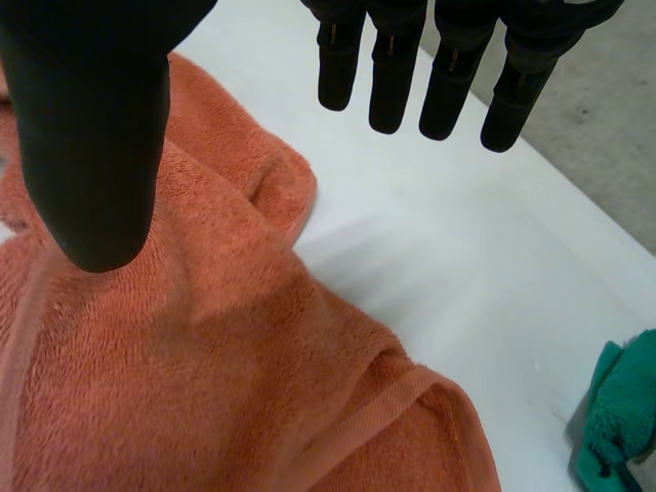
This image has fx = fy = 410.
true distance pixel (295, 126) to pixel (526, 303) ... 10.2 inches
pixel (408, 136) z distance from camera ... 17.6 inches
camera-to-pixel (526, 303) distance ... 13.6 inches
Euclidean pixel (617, 383)–pixel (496, 335) ... 3.2 inches
pixel (496, 335) distance from viewpoint ... 12.1 inches
